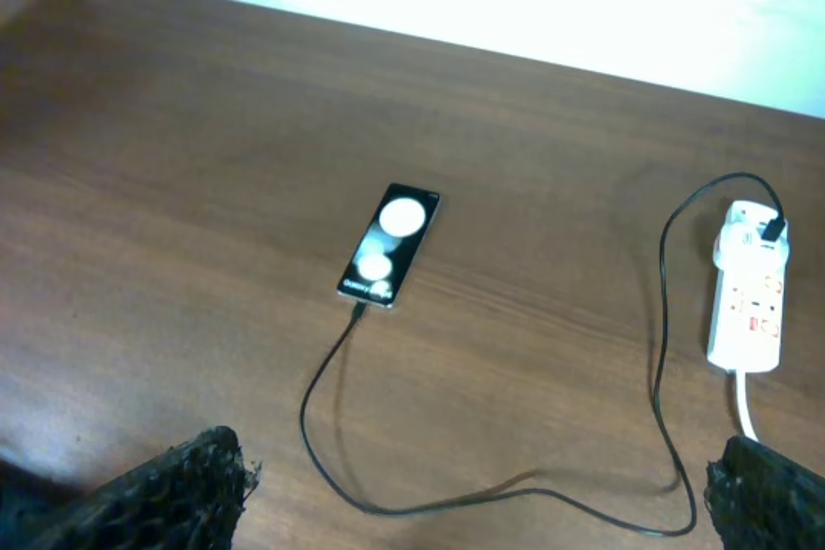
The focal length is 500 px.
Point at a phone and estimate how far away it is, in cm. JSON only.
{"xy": [374, 275], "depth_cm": 57.9}
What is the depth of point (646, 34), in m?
0.676
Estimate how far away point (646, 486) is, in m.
0.465
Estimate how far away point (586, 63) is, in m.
0.744
